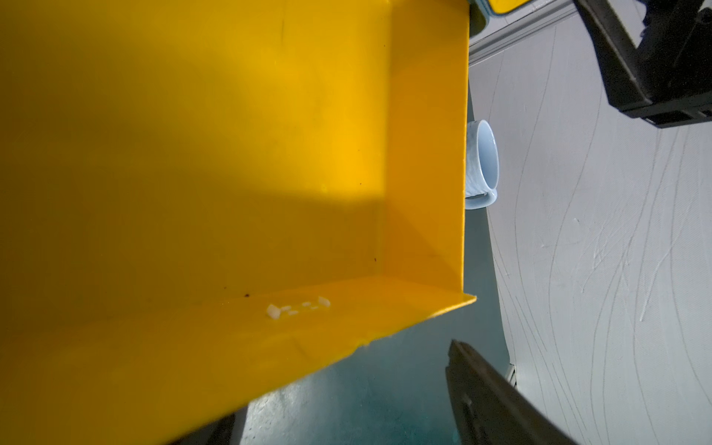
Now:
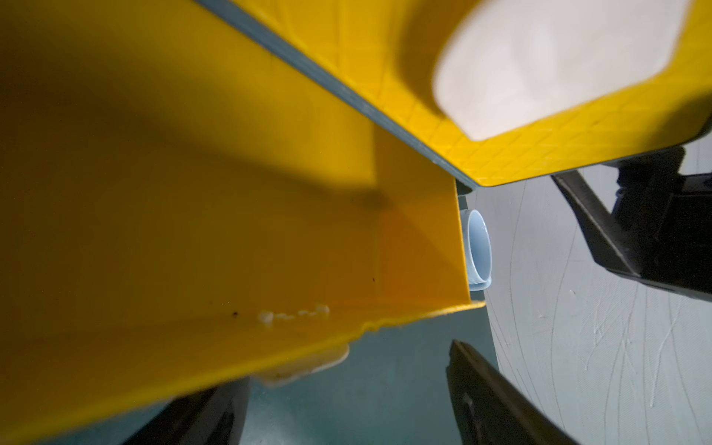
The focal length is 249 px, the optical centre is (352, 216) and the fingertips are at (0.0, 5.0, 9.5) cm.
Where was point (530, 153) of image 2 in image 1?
out of view
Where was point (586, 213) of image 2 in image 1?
[604, 35]
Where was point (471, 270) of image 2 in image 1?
[478, 177]
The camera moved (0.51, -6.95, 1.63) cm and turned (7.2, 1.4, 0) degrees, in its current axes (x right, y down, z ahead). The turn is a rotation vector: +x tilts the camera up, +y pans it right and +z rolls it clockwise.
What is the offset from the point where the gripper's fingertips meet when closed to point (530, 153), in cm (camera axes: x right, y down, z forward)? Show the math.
In image 1: out of view, so can't triangulate
Estimated depth ≈ 9.1 cm
Right of the camera = (x - centre x) × depth / focal length = (530 - 352) × 9.1 / 249 = 6.5 cm
Down from the camera = (y - centre y) × depth / focal length = (153 - 216) × 9.1 / 249 = -2.3 cm
From the fingertips = (right, down, depth) - fingertips = (6.5, -2.3, 9.1) - (0.0, 5.0, 9.5) = (6.5, -7.3, -0.4) cm
Is that point where the fingertips would close? no
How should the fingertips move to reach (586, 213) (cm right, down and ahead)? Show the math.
In image 1: (604, 35)
Lens distortion: small
Corrected for the turn = (604, 35) rotated by (-7.2, -1.4, 0) degrees = (574, 82)
Shift in y = 82 - 213 = -131 px
Pixels from centre = 82 - 216 = -134 px
Depth = (focal length × move down - pixels from centre × move ahead) / shift = (249 × (-6.95) - (-134) × 1.63) / (-131) = (-1730.55 - (-218.42)) / (-131) = -1512.13 / (-131) = 11.5 cm
Right of the camera = (x - centre x) × depth / focal length = (586 - 352) × 11.5 / 249 = 10.8 cm
Down from the camera = (y - centre y) × depth / focal length = (213 - 216) × 11.5 / 249 = -0.1 cm
From the fingertips = (right, down, depth) - fingertips = (10.8, -0.1, 11.5) - (0.0, 5.0, 9.5) = (10.8, -5.1, 2.0) cm
Is that point where the fingertips would close? no
